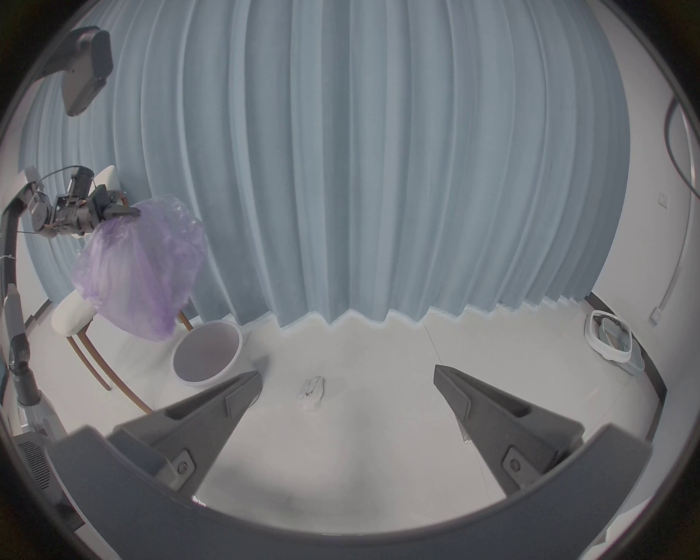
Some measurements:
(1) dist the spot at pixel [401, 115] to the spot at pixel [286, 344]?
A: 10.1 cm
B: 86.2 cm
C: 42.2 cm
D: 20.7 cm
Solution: B
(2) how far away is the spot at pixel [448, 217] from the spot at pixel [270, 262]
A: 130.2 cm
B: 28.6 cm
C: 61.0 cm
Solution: C
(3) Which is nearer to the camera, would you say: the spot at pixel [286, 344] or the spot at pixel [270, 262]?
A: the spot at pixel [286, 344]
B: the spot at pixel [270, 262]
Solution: B
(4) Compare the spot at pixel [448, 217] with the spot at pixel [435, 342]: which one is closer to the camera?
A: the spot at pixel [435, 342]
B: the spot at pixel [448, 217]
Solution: B
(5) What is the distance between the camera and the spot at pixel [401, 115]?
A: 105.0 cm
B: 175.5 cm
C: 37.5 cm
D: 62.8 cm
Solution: C
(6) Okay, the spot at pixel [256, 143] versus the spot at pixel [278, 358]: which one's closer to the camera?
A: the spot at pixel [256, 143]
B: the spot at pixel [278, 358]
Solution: A
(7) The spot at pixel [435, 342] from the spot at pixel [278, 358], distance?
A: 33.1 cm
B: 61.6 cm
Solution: B
